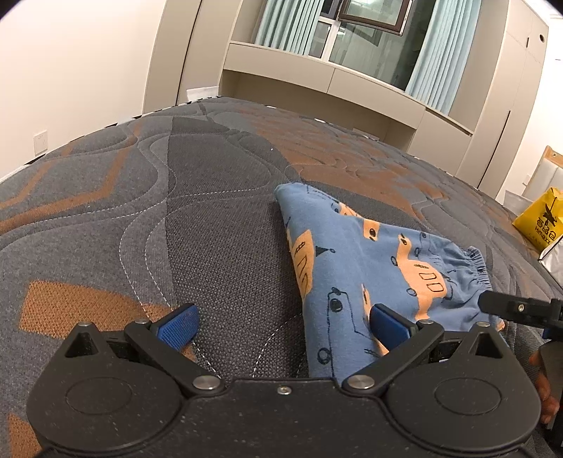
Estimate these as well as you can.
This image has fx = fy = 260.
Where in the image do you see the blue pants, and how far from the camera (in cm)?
(355,268), 16 centimeters
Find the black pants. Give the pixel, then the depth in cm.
The camera can't see the black pants from here.
